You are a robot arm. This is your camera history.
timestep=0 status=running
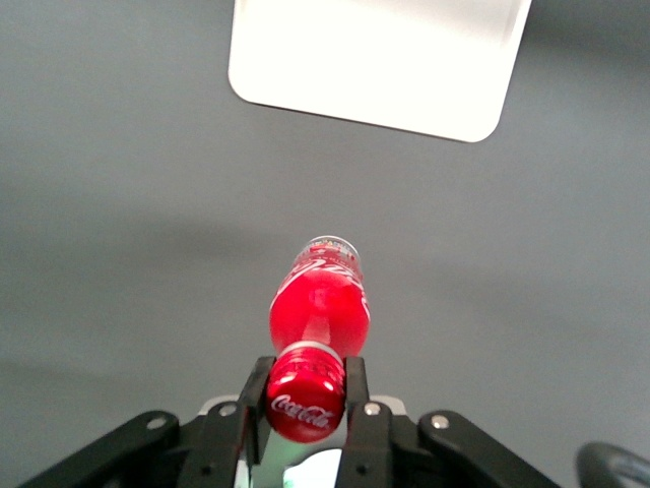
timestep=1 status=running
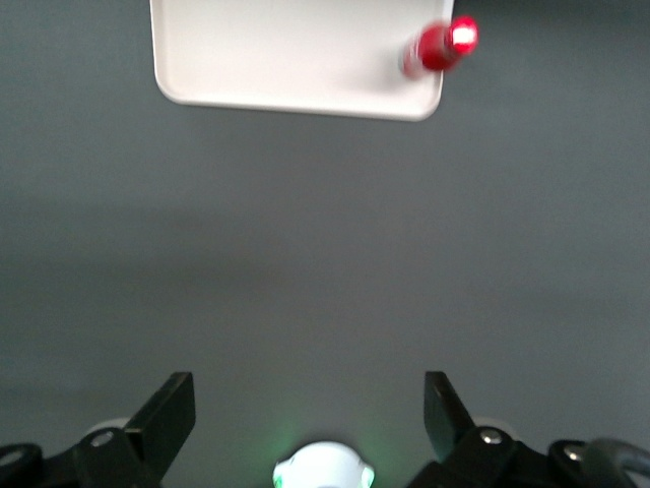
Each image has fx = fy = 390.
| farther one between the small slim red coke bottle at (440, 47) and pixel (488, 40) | pixel (488, 40) |
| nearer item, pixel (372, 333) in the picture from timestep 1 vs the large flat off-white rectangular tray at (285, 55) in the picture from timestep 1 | large flat off-white rectangular tray at (285, 55) in the picture from timestep 1 |
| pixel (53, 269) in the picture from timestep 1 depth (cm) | 58.9 |
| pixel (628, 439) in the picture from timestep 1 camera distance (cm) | 74.9 |
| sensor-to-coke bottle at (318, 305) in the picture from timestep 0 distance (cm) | 17.4 |
